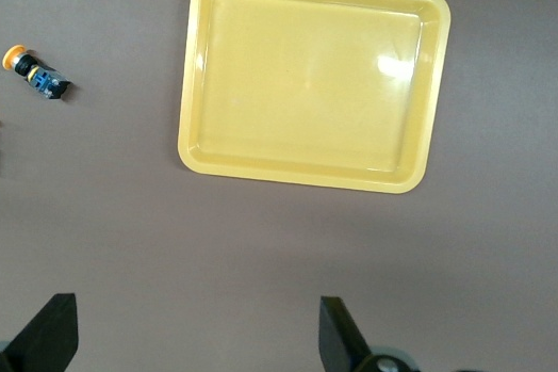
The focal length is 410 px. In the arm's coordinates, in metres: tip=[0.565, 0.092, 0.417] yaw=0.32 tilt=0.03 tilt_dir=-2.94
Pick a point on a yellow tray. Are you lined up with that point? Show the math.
Yellow tray: at (313, 74)
Going straight down, the gripper lands at: (227, 166)
Offset right in the image ≈ 0.119 m
Offset up in the image ≈ 0.123 m
Image right, in the arm's axes = (cos(yaw), sin(yaw)) = (cos(0.32), sin(0.32)) = (0.949, 0.315)
Image up, in the arm's axes = (-sin(yaw), cos(yaw)) = (-0.315, 0.949)
Move = offset right × image right + offset up × image up = 0.119 × (0.949, 0.315) + 0.123 × (-0.315, 0.949) = (0.074, 0.154) m
Target = tip + move = (0.565, 0.092) + (0.074, 0.154) = (0.639, 0.246) m
Distance to move = √(0.074² + 0.154²) = 0.171 m
Lined up (within 0.02 m)? 0.171 ≥ 0.02, so no
